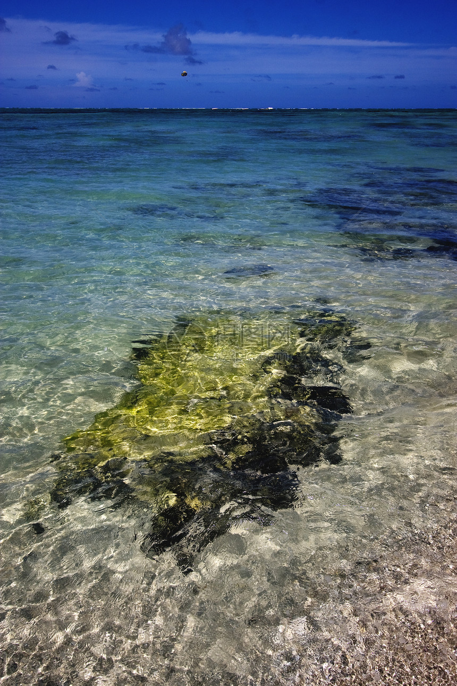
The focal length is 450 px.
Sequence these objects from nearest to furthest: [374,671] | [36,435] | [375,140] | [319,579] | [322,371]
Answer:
[374,671], [319,579], [36,435], [322,371], [375,140]

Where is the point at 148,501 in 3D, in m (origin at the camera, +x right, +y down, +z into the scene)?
(-0.56, 1.12, 3.17)

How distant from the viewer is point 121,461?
3592 mm

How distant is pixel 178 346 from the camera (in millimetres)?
5465

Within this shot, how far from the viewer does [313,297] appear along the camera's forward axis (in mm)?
7000

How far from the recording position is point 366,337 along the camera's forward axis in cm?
562

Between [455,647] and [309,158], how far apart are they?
25.4m

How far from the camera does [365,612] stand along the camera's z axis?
92.5 inches

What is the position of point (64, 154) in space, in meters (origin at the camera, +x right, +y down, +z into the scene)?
(-8.94, -10.24, 24.41)

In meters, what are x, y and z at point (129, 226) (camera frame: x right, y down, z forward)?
(-2.53, -2.97, 11.45)

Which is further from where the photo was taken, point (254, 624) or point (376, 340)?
point (376, 340)

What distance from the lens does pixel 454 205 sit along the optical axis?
1379 centimetres

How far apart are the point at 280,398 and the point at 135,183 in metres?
14.8

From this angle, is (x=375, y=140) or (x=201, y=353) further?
(x=375, y=140)

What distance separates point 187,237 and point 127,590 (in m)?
8.81

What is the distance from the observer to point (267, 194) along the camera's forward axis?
1515 cm

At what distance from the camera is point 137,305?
6.84 m

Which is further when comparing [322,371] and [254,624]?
[322,371]

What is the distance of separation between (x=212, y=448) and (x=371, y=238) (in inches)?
324

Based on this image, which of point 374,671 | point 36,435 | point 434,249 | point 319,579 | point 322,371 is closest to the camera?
point 374,671

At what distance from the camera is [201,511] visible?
305 cm

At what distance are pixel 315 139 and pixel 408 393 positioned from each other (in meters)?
35.1

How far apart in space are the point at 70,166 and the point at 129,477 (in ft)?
66.1
